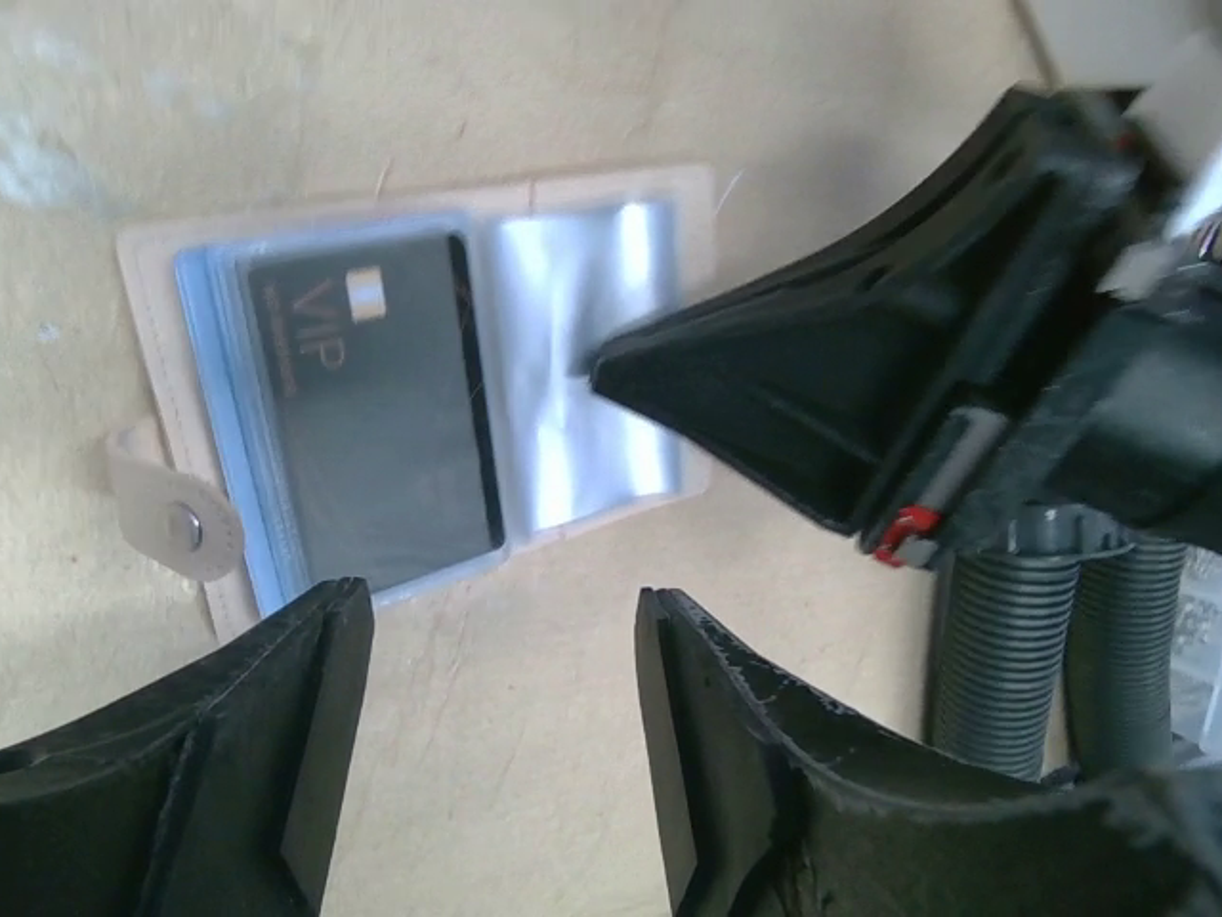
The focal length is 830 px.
How far is the black credit card from where the picture was taken?
a: 0.064 m
b: 0.036 m
c: 0.112 m
d: 0.198 m

d: 0.198 m

Give me the width of the black credit card, please.
a: 0.016 m
b: 0.055 m
c: 0.030 m
d: 0.008 m

b: 0.055 m

real length of the black credit card?
a: 0.087 m
b: 0.542 m
c: 0.294 m
d: 0.159 m

a: 0.087 m

